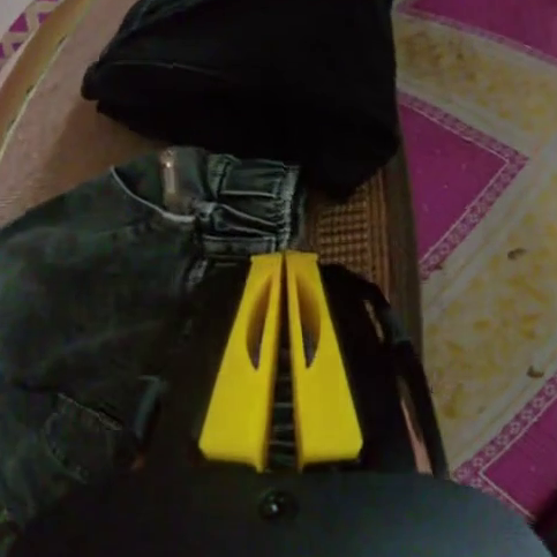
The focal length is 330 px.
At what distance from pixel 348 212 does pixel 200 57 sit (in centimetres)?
16.7

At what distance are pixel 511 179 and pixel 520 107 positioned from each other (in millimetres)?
68

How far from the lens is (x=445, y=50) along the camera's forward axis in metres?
0.230

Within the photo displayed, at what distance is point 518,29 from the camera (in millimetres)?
199

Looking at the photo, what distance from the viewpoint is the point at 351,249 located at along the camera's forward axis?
232 mm

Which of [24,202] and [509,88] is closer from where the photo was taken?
[509,88]

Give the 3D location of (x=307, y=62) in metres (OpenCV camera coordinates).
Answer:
(0.018, -0.140, 0.187)

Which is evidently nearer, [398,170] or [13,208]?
[398,170]

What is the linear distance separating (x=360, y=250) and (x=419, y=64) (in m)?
0.184

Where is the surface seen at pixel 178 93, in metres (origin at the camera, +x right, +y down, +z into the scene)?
(-0.085, -0.151, 0.241)

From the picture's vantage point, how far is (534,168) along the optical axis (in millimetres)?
179

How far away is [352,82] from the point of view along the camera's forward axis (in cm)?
18.7

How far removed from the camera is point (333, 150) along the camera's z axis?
8.35 inches

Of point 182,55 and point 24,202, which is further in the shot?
point 24,202

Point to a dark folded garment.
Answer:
(271,38)

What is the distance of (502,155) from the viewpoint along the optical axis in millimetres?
193

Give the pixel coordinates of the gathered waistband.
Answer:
[226, 198]

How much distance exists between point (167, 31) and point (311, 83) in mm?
160

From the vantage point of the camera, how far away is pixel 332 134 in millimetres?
205
